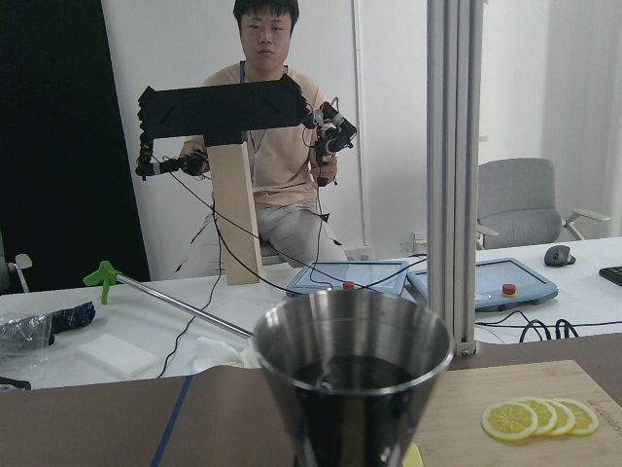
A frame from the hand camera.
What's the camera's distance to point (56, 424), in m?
0.61 meters

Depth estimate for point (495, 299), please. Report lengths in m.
1.00 meters

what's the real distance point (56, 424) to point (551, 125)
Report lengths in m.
2.73 meters

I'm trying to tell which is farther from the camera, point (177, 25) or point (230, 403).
Point (177, 25)

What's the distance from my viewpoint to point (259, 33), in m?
1.59 meters

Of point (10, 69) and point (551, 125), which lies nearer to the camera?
Point (10, 69)

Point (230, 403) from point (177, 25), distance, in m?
2.18 meters

